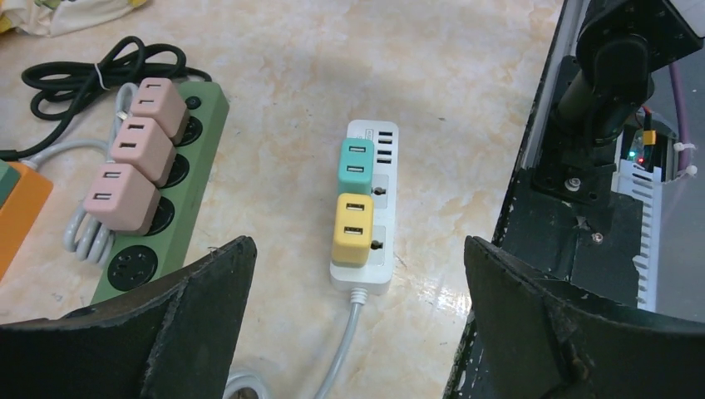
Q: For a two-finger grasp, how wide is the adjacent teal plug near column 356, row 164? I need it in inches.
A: roughly 1.0 inches
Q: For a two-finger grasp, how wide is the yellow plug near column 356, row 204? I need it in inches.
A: roughly 1.0 inches
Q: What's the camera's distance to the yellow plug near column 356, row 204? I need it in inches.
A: roughly 9.8 inches
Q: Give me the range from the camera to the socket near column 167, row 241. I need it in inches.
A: roughly 11.2 inches
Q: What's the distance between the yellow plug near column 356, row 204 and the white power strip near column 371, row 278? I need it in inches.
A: roughly 2.4 inches
